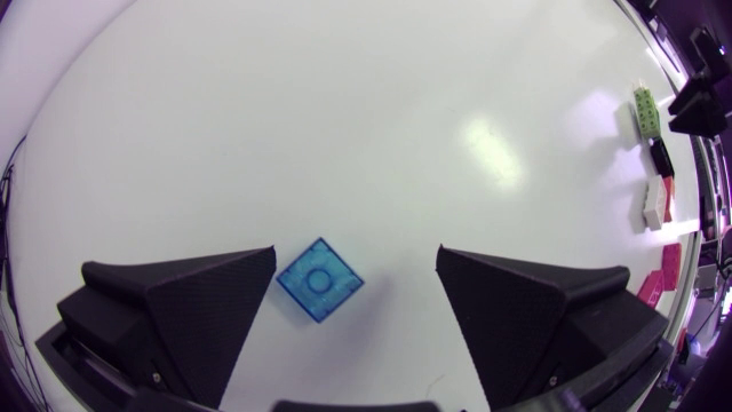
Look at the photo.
The spot at x=165, y=9 lies at a distance from the blue brick at x=320, y=279 of about 33.8 cm.
The blue brick at x=320, y=279 lies at roughly 11.6 cm from the camera.
Of the spot at x=359, y=193 and the spot at x=418, y=62, the one with the larger depth is the spot at x=418, y=62.
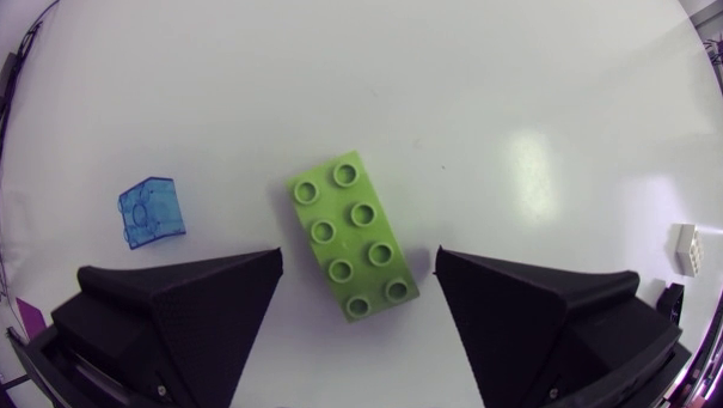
The lime brick at x=351, y=235 lies at a distance from the spot at x=293, y=92 of about 7.3 cm.
The spot at x=293, y=92 lies at roughly 12.0 cm from the camera.
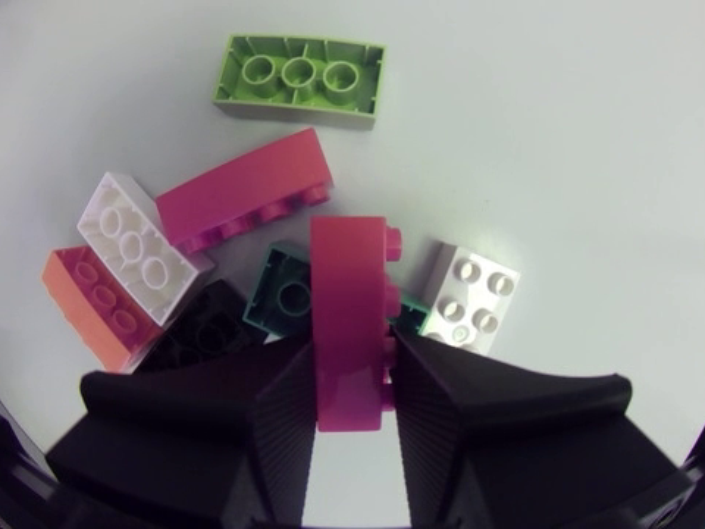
The dark green brick at x=290, y=294 lies at a distance from the spot at x=209, y=19 of about 13.9 cm.
The small white brick at x=470, y=299 lies at roughly 12.3 cm from the camera.
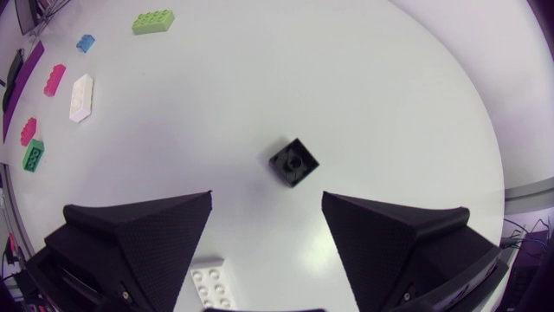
The spot at x=216, y=79 lies at a distance from the small black brick at x=294, y=162 of about 12.4 cm.
The small black brick at x=294, y=162 lies at roughly 16.7 cm from the camera.
